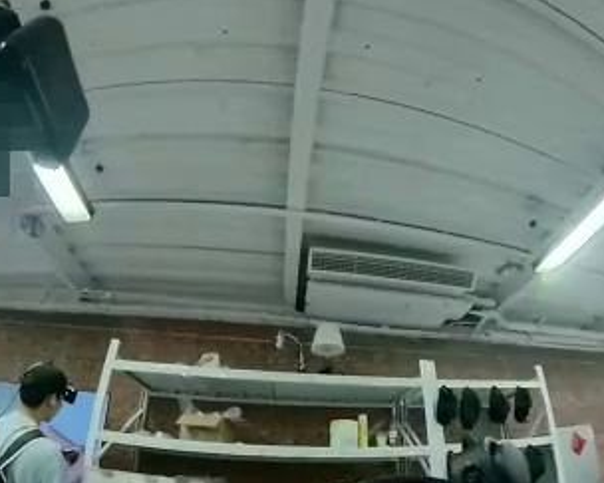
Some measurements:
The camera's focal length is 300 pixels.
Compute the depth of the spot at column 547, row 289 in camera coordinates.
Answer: 2.48 m, roughly.
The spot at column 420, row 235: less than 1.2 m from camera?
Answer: no
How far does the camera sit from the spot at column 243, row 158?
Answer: Depth: 1.88 m.
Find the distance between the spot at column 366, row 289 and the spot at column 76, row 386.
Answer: ~2.58 m
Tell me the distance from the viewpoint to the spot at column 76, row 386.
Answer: It's 2.14 m away.
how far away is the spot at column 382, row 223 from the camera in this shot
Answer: The depth is 1.95 m.
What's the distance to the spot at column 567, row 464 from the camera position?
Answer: Roughly 1.20 m.
